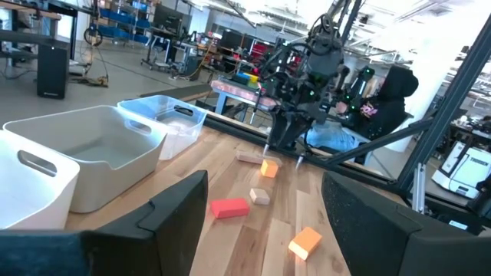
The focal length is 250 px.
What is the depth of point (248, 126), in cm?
85.3
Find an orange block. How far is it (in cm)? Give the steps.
Location: (304, 244)
Edges: (297, 235), (313, 249)
Size in pixels = sqrt((313 - 297)^2 + (249 - 235)^2) = 21 px
True size ≈ 3.0 cm
Depth = focal length * true size / size in pixels = 250 * 3.0 / 21 = 35.7 cm
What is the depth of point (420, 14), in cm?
377.6
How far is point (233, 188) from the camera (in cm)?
48.0
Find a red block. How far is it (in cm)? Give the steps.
Location: (227, 208)
Edges: (211, 210), (248, 205)
Size in pixels = sqrt((248 - 211)^2 + (210 - 205)^2) = 37 px
True size ≈ 6.2 cm
Depth = focal length * true size / size in pixels = 250 * 6.2 / 37 = 41.9 cm
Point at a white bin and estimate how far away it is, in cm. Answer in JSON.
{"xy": [93, 133], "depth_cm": 45.0}
